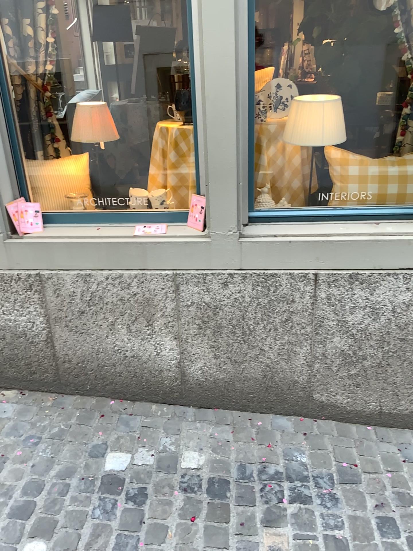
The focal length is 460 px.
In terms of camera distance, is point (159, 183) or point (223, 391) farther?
point (159, 183)

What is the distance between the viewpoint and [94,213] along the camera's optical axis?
2.23 m

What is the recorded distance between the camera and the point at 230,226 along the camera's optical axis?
77.9 inches

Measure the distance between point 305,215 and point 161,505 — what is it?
1.34 m

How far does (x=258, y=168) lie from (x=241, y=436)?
1.28m

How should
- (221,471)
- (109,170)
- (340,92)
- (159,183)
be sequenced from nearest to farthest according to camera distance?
(221,471)
(159,183)
(340,92)
(109,170)

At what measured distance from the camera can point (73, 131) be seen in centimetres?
215

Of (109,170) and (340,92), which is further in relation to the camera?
(109,170)

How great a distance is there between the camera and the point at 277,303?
6.72ft

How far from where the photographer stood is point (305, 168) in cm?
239

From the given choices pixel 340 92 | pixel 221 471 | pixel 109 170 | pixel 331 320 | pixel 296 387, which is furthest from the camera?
pixel 109 170

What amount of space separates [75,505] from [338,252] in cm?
146

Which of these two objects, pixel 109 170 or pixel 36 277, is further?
pixel 109 170

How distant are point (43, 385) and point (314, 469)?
138cm

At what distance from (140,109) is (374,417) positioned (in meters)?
2.62

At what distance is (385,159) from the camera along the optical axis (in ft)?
6.80

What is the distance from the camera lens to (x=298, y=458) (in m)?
2.01

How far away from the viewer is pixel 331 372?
7.07ft

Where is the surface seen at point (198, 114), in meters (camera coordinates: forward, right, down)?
(1.80, -0.03, -0.61)

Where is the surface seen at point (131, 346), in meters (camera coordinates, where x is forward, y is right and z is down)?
(2.21, -0.36, 0.37)

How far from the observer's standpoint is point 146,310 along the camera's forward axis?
83.7 inches

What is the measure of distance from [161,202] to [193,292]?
21.8 inches

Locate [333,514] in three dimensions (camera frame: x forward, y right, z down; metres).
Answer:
(1.76, 0.49, 0.94)
